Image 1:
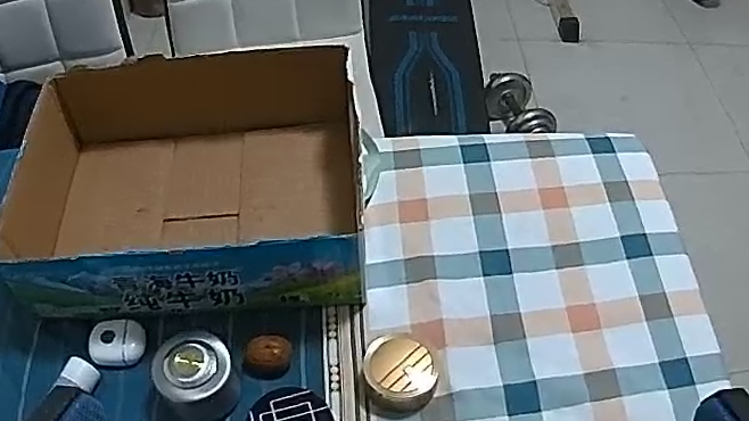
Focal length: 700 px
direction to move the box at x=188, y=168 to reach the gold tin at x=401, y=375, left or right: right
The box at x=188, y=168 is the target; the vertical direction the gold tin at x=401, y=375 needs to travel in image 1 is up.
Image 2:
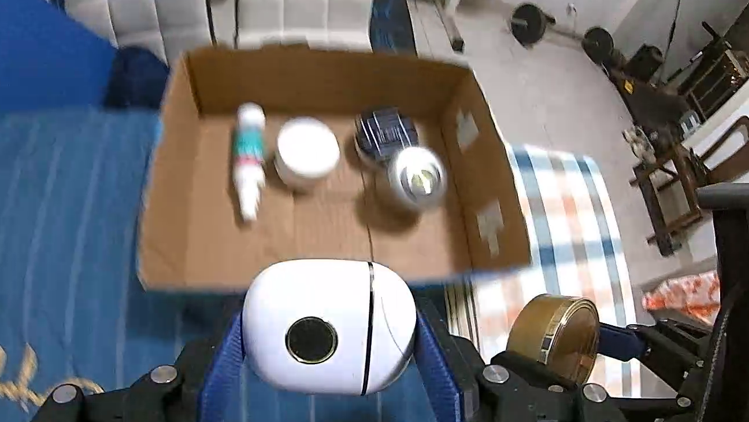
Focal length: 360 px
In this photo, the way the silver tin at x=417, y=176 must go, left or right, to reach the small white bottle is left.
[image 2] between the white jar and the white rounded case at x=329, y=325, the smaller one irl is the white rounded case.
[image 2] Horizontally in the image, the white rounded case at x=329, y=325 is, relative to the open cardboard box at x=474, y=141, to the left.
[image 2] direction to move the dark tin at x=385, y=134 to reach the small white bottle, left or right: left
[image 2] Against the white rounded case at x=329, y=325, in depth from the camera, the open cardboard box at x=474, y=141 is farther.
